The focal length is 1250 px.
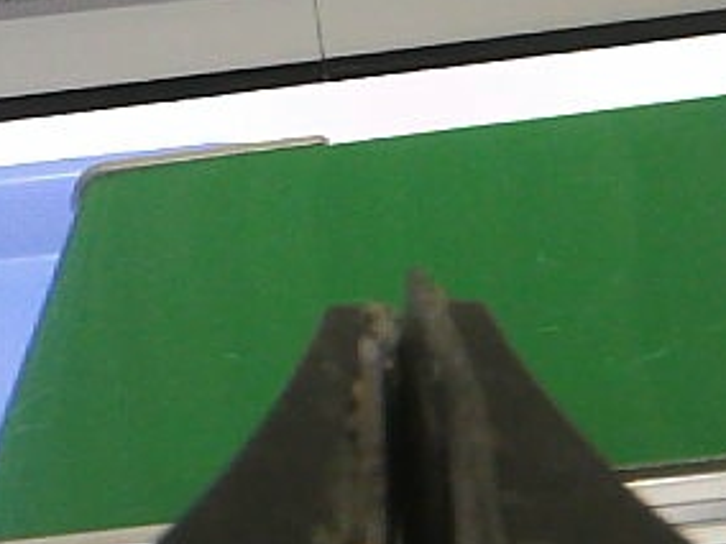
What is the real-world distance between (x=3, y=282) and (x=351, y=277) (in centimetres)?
19.0

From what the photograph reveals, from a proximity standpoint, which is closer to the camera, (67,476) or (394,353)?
(394,353)

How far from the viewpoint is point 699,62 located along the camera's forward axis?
54.2cm

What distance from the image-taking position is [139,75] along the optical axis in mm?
586

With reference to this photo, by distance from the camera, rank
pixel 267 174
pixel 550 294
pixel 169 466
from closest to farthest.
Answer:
1. pixel 169 466
2. pixel 550 294
3. pixel 267 174

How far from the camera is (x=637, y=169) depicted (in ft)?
1.16

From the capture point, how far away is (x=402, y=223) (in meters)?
0.35

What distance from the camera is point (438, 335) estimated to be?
0.358 feet

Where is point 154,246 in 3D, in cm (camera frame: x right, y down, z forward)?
(-5.8, -0.7, 35.6)

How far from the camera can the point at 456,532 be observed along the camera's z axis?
91mm

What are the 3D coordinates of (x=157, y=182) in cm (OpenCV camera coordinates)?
(-6.3, -2.7, 38.2)

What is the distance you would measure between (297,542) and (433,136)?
309mm

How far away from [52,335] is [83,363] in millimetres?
17

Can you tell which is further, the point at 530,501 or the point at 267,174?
the point at 267,174

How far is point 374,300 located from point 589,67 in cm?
27.0

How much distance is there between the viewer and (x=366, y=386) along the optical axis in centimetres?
10.2

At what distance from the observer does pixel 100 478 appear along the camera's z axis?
283 mm
